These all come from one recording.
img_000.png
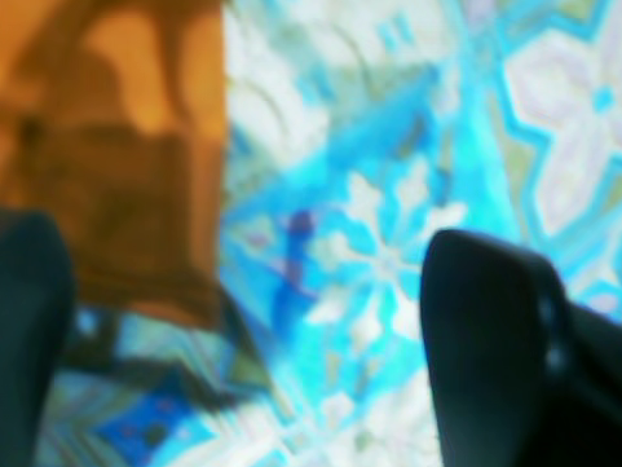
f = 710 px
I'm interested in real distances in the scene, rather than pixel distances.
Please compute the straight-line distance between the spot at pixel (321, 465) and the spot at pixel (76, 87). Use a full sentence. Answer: The real-world distance between the spot at pixel (321, 465) and the spot at pixel (76, 87) is approximately 5.8 inches.
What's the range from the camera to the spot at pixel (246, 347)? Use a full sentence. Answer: From where the picture was taken, the spot at pixel (246, 347) is about 8.5 inches away.
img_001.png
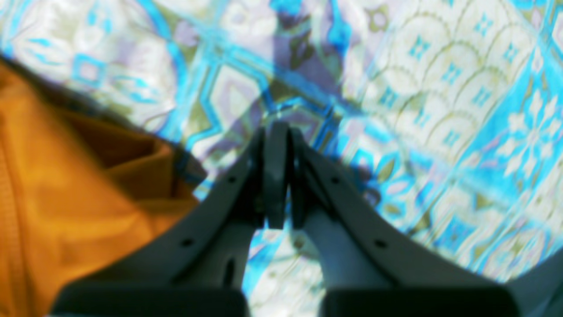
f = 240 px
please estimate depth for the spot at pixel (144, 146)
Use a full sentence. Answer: Relative to the camera, the spot at pixel (144, 146) sits at a depth of 5.1 inches.
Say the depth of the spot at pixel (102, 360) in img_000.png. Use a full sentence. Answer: The range from the camera to the spot at pixel (102, 360) in img_000.png is 7.6 inches.
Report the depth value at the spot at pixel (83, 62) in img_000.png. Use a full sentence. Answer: From the lens, the spot at pixel (83, 62) in img_000.png is about 6.9 inches away.
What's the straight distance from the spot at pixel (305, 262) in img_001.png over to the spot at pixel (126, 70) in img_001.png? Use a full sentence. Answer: The Euclidean distance from the spot at pixel (305, 262) in img_001.png to the spot at pixel (126, 70) in img_001.png measures 6.6 inches.
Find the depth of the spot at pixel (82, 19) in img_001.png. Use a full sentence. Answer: The spot at pixel (82, 19) in img_001.png lies at roughly 4.3 inches from the camera.
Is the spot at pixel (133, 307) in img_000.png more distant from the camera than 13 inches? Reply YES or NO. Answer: NO.
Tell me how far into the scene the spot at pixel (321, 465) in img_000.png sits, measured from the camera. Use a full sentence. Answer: The spot at pixel (321, 465) in img_000.png is at a depth of 9.4 inches.
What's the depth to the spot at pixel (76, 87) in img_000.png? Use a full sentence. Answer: Looking through the camera, the spot at pixel (76, 87) in img_000.png is about 6.9 inches away.
